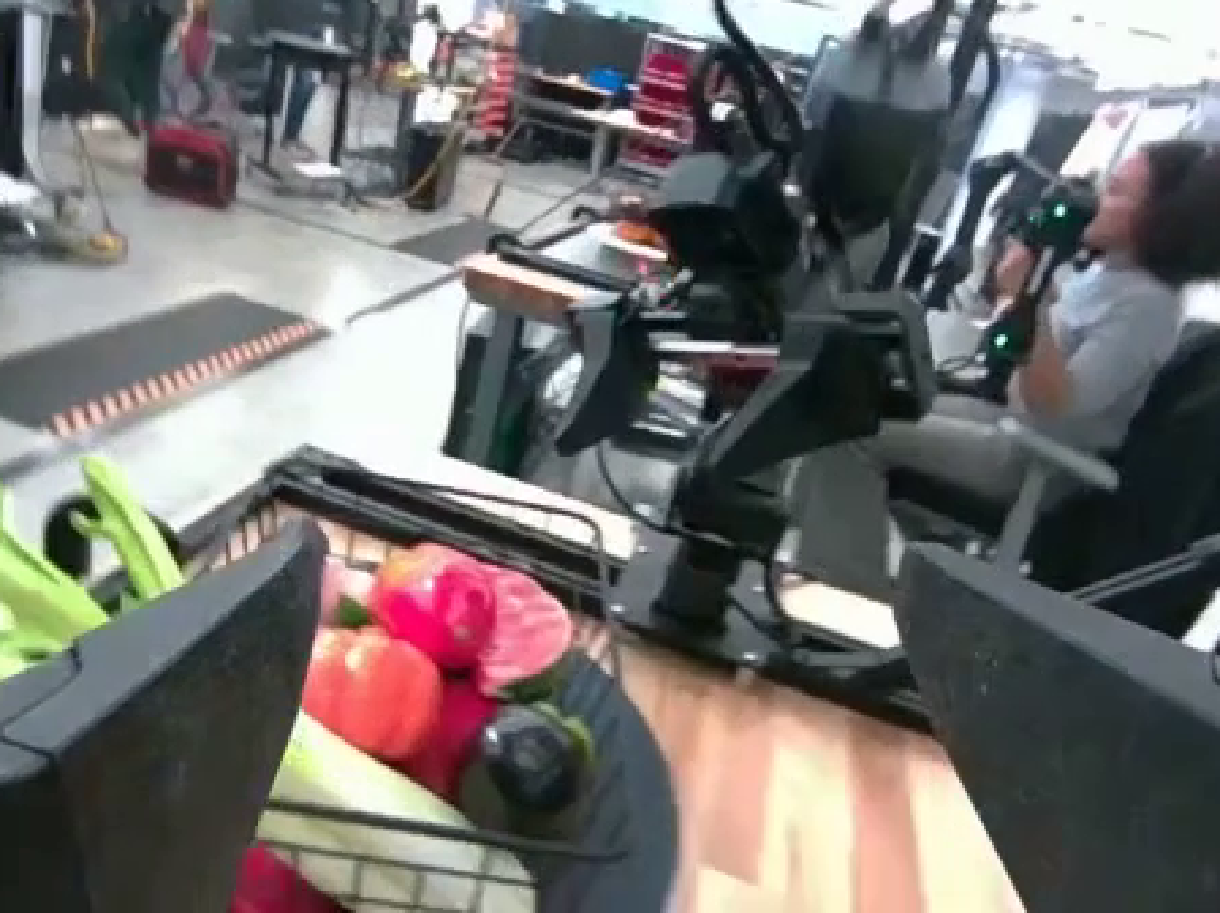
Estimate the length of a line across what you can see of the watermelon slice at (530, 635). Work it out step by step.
Real size: about 4.6 cm
Opposite edges: (494, 632), (572, 640)
Size in pixels = sqrt((572 - 494)^2 + (640 - 632)^2) = 78 px
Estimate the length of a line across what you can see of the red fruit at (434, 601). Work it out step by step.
Real size: about 7.3 cm
Opposite edges: (379, 574), (491, 630)
Size in pixels = sqrt((491 - 379)^2 + (630 - 574)^2) = 125 px
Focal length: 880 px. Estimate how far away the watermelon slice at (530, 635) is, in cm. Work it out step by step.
Depth = focal length * real size / size in pixels = 880 * 4.6 / 78 = 51.9 cm
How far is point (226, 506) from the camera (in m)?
0.71
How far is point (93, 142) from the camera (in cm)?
529.7
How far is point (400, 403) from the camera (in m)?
3.17
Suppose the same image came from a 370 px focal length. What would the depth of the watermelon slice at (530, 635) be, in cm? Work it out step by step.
Depth = focal length * real size / size in pixels = 370 * 4.6 / 78 = 21.8 cm
